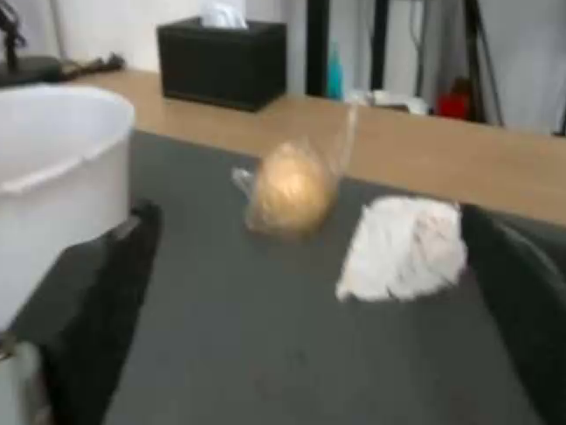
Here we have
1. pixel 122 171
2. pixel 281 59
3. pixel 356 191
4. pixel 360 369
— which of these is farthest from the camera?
pixel 281 59

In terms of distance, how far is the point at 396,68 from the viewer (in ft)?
5.79

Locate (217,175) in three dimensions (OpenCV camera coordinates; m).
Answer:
(-0.082, -0.035, 0.530)

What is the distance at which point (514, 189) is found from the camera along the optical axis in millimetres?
496

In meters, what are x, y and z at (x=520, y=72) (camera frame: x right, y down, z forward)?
(1.406, -0.624, 2.530)

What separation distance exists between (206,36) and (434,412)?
1.941ft

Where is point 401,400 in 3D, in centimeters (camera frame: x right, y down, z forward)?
(7.6, 9.0, 27.2)

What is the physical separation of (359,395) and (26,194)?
242 millimetres

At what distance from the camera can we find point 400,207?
1.360ft

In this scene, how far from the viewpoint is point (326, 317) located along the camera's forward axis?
333 mm

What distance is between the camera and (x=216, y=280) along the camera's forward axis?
37.1 cm

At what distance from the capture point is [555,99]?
8.168 feet

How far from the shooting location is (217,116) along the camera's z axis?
27.83 inches

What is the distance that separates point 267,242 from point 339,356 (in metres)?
0.14

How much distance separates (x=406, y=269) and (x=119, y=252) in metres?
0.30

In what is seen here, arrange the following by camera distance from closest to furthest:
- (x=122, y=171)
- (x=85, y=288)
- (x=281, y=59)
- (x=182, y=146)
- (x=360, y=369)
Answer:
(x=85, y=288), (x=360, y=369), (x=122, y=171), (x=182, y=146), (x=281, y=59)

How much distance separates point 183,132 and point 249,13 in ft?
0.90

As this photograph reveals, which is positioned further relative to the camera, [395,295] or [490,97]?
[490,97]

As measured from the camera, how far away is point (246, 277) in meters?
0.37

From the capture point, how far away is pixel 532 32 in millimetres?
2439

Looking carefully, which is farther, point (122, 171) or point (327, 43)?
point (327, 43)

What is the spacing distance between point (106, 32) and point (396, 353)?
3.028 ft

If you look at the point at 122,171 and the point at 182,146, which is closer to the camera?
the point at 122,171
